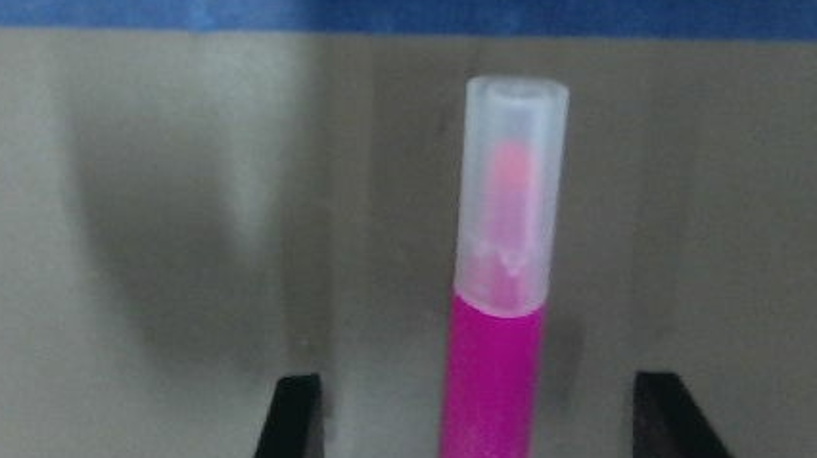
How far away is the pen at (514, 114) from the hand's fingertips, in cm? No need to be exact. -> The pen at (514, 114) sits 6 centimetres from the gripper's fingertips.
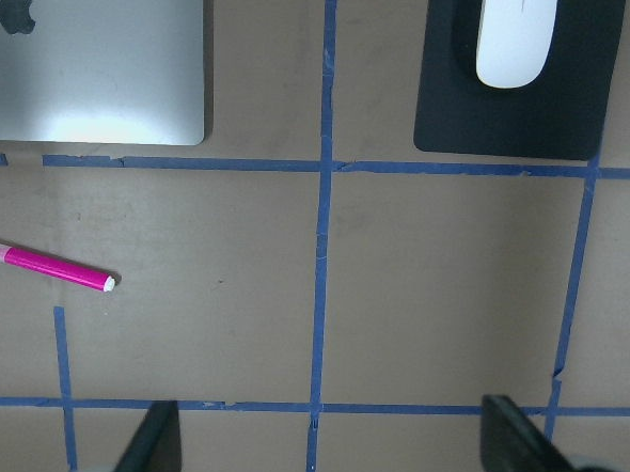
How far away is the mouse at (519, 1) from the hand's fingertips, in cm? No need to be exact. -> The mouse at (519, 1) sits 37 centimetres from the gripper's fingertips.
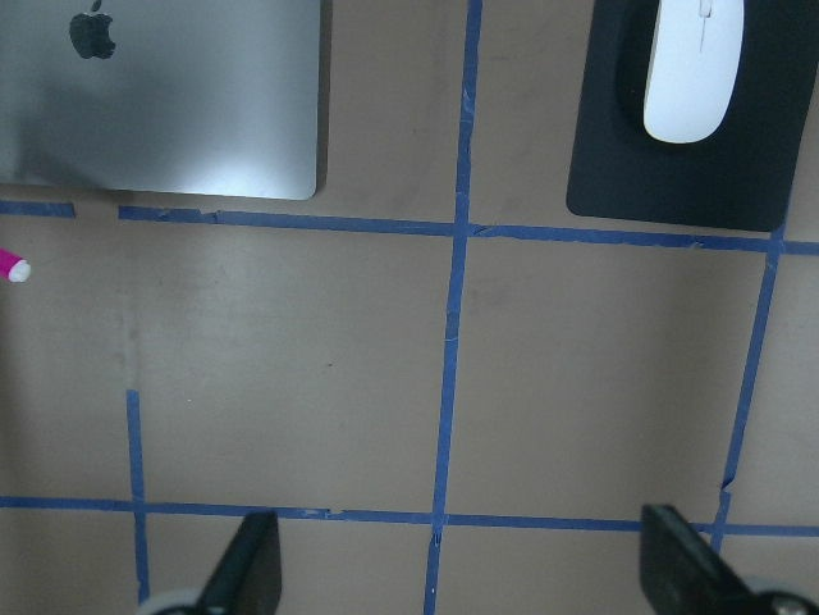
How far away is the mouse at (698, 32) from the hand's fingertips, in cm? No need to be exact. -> The mouse at (698, 32) sits 38 centimetres from the gripper's fingertips.
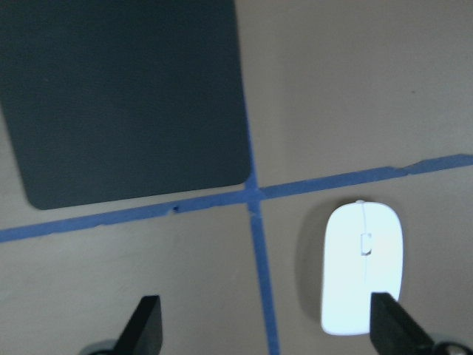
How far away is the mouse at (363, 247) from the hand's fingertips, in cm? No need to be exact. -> The mouse at (363, 247) sits 12 centimetres from the gripper's fingertips.
